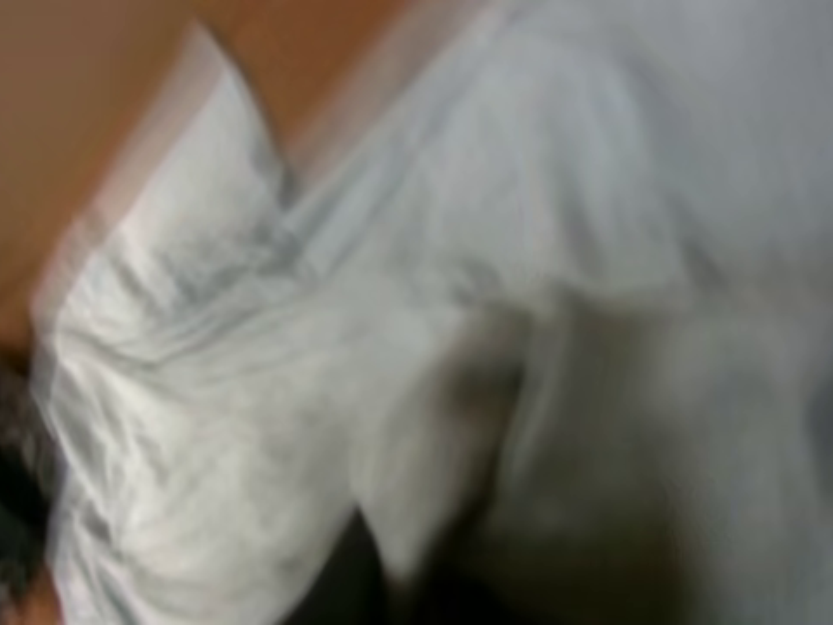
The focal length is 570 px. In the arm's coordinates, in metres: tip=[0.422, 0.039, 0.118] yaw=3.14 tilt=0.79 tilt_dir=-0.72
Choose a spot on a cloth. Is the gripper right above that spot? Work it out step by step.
Cloth: pixel (675, 157)
Going straight down, the gripper lands at: (630, 424)
Error right in the picture ≈ 0.018 m
Error up in the picture ≈ 0.095 m
Picture right, in the arm's axes = (cos(yaw), sin(yaw)) = (cos(3.14), sin(3.14)) = (-1.000, 0.002)
Picture up, in the arm's axes = (-sin(yaw), cos(yaw)) = (-0.002, -1.000)
Move = error right × picture right + error up × picture up = 0.018 × (-1.000, 0.002) + 0.095 × (-0.002, -1.000) = (-0.018, -0.095) m
Target = tip + move = (0.422, 0.039) + (-0.018, -0.095) = (0.404, -0.056) m
Length of the move = √((-0.018)² + (-0.095)²) = 0.097 m
Lined up (within 0.02 m)? 0.097 ≥ 0.02, so no
